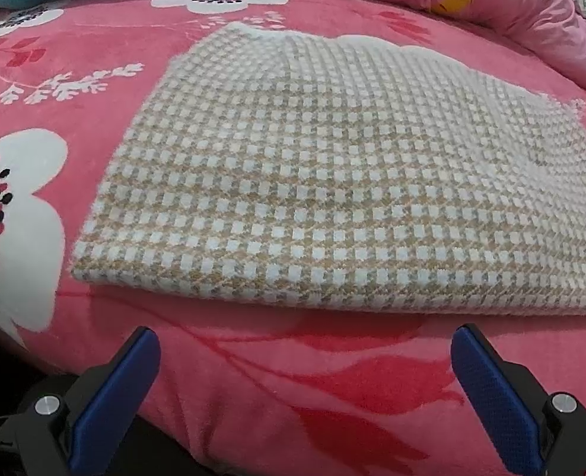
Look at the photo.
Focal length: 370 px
Give me the range from the camera to the pink flowered bed located at <6, 101>.
Answer:
Roughly 29.7 centimeters.
Give me the range from the camera to the checked garment located at <363, 183>.
Answer:
Roughly 21.6 centimeters.
Give me the range from the camera to pixel <467, 420>.
Answer:
Roughly 17.5 centimeters.
Give me the range from the camera to pixel <39, 303>.
Answer:
Roughly 20.4 centimeters.
